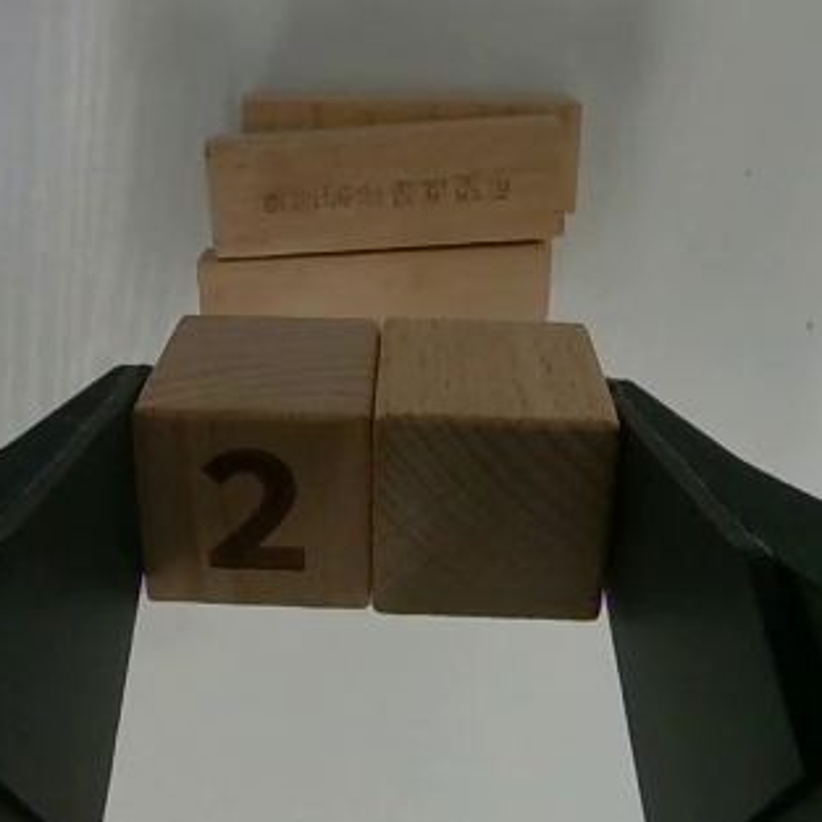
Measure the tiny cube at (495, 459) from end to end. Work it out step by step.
Real size ≈ 4.2 cm
Edges: (490, 616), (500, 322)
Apparent size = √((500 - 490)² + (616 - 322)²) = 294 px
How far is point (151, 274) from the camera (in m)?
0.248
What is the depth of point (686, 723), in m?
0.101
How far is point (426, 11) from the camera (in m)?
0.233
